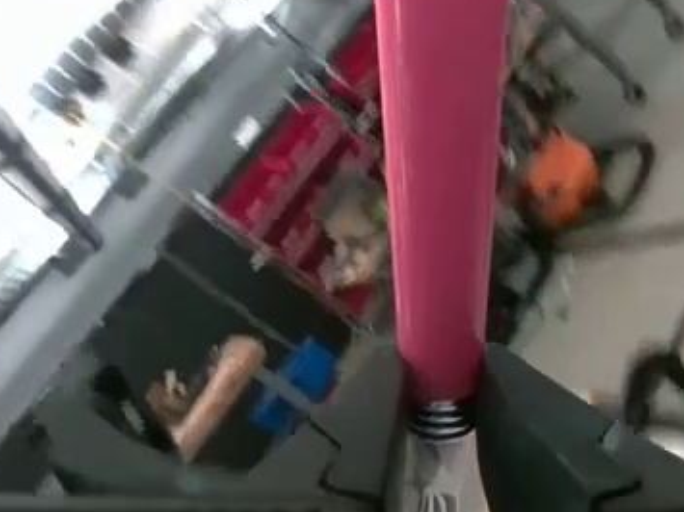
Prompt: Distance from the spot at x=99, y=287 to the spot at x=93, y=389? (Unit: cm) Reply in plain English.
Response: The distance of the spot at x=93, y=389 from the spot at x=99, y=287 is about 477 cm.

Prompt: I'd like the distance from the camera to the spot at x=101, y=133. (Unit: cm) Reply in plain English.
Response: The camera's distance to the spot at x=101, y=133 comes out to 444 cm.

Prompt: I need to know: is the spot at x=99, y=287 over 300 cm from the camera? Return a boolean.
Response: true

